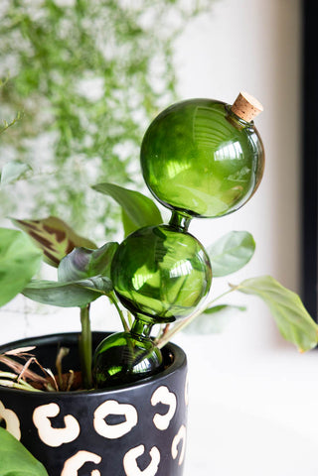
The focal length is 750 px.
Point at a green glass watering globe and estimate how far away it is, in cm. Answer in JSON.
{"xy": [169, 254], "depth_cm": 47.9}
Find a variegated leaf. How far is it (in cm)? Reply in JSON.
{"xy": [53, 237], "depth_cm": 58.1}
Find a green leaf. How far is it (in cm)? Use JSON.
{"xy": [69, 292], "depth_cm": 48.6}
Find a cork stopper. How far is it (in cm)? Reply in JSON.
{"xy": [246, 106], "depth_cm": 47.6}
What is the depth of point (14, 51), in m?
0.750
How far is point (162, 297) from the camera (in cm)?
47.8
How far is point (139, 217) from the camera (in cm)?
55.9
